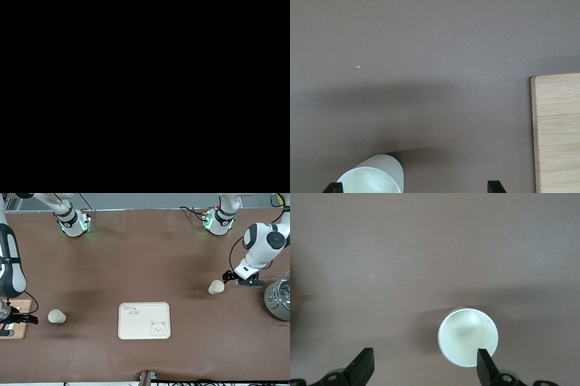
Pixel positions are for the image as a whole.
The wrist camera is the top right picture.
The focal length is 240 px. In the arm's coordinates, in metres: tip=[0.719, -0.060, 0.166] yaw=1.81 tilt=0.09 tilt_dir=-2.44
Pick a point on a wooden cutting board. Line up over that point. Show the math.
Wooden cutting board: pixel (571, 145)
Where the gripper would land: (427, 136)
Gap right in the image ≈ 0.185 m
Gap up in the image ≈ -0.011 m
Image right, in the arm's axes = (cos(yaw), sin(yaw)) = (cos(1.81), sin(1.81)) = (-0.237, 0.972)
Image up, in the arm's axes = (-sin(yaw), cos(yaw)) = (-0.972, -0.237)
Move = gap right × image right + gap up × image up = 0.185 × (-0.237, 0.972) + (-0.011) × (-0.972, -0.237) = (-0.033, 0.182) m
New position = tip + move = (0.719, -0.060) + (-0.033, 0.182) = (0.686, 0.122) m
Length of the move = √((-0.033)² + 0.182²) = 0.185 m
Lined up before the move (within 0.02 m)? 0.185 ≥ 0.02, so no
